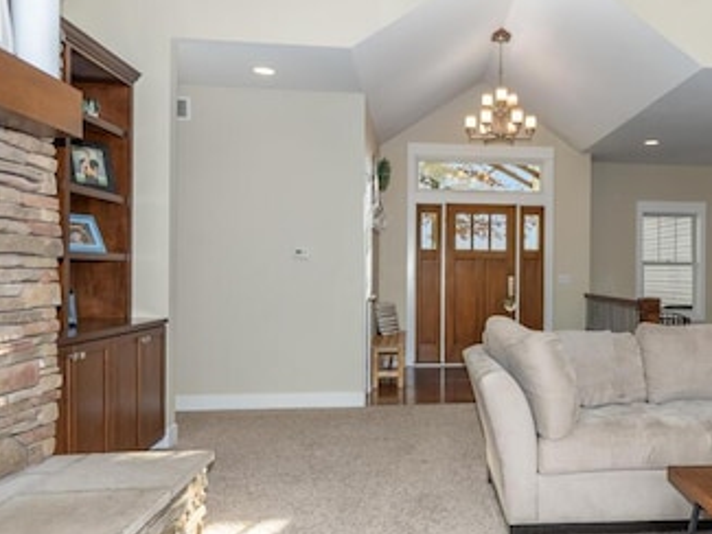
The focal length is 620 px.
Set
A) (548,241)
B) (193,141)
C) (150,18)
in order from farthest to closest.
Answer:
(548,241)
(193,141)
(150,18)

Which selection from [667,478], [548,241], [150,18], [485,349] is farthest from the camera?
[548,241]

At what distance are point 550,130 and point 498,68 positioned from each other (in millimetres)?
1198

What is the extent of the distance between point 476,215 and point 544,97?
1.67 metres

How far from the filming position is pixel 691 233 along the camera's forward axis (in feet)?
27.5

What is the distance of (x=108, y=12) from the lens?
4.62 m

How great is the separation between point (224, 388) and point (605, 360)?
3.48 meters

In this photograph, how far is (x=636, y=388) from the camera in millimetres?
3161

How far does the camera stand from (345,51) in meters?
4.47

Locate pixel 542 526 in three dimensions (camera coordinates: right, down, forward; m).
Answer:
(0.83, 1.15, 2.62)

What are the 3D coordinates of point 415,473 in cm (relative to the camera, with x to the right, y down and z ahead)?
(37, 122, 365)

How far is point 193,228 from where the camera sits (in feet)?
18.5

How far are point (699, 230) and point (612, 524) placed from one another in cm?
719

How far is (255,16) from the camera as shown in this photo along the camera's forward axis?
14.7 ft

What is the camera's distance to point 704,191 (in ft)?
27.4

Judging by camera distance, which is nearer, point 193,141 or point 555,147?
point 193,141

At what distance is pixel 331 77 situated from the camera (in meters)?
5.09

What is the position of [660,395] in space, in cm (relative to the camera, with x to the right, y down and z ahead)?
(167, 71, 313)

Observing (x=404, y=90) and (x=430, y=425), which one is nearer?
(x=430, y=425)

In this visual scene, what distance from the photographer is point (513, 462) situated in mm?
2631

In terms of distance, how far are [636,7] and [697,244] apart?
525 centimetres

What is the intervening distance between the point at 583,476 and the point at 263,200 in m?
3.75
